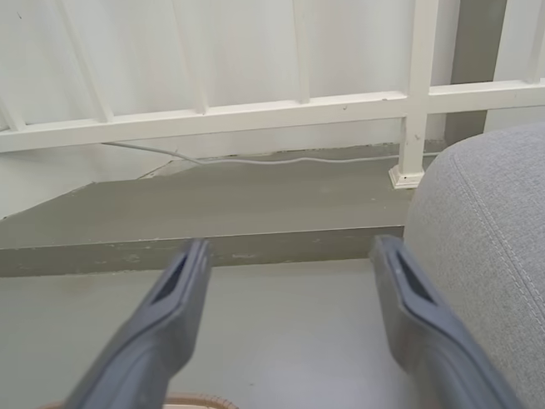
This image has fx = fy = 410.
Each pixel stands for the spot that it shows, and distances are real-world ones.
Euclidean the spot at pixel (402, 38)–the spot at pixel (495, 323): 77cm
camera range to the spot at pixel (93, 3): 87cm
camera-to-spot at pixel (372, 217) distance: 74cm
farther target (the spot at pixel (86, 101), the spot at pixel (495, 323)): the spot at pixel (86, 101)
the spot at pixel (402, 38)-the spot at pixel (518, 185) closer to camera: the spot at pixel (518, 185)
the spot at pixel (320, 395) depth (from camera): 55cm
